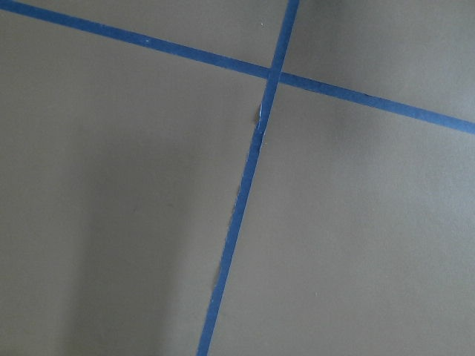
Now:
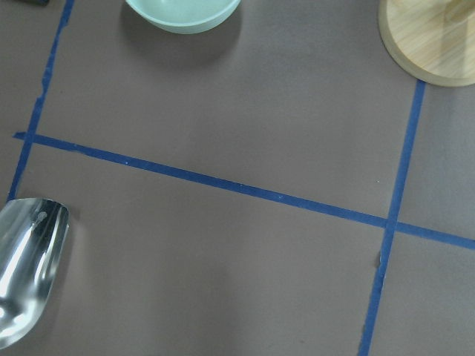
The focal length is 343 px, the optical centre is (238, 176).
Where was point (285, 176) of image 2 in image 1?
[153, 16]
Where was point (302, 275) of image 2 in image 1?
[172, 131]
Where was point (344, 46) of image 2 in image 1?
out of view
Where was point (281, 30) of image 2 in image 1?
out of view
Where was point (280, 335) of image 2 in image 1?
[146, 198]
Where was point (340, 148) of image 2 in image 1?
out of view
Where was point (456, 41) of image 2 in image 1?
out of view
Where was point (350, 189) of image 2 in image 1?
[229, 33]
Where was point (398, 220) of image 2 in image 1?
[282, 70]
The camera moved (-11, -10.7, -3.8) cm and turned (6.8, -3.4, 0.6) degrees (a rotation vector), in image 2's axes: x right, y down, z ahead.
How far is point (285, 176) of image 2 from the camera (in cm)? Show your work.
In image 1: (153, 16)
Lens distortion: small
Corrected for the turn = (153, 16) rotated by (-6.8, 3.4, -0.6) degrees = (176, 66)
Disparity in y = 66 - 176 = -110 px
Pixels from centre = 66 - 176 = -110 px
Depth = (focal length · move down - pixels from centre · move ahead) / disparity = (343 · (-10.7) - (-110) · (-3.8)) / (-110) = (-3670.1 - 418) / (-110) = -4088.1 / (-110) = 37.2 cm
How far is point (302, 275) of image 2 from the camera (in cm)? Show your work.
In image 1: (172, 131)
Lens distortion: small
Corrected for the turn = (172, 131) rotated by (-6.8, 3.4, -0.6) degrees = (193, 173)
Disparity in x = 193 - 302 = -109 px
Pixels from centre = 193 - 238 = -45 px
Depth = (focal length · move right - pixels from centre · move ahead) / disparity = (343 · (-11) - (-45) · (-3.8)) / (-109) = (-3773 - 171) / (-109) = -3944 / (-109) = 36.2 cm
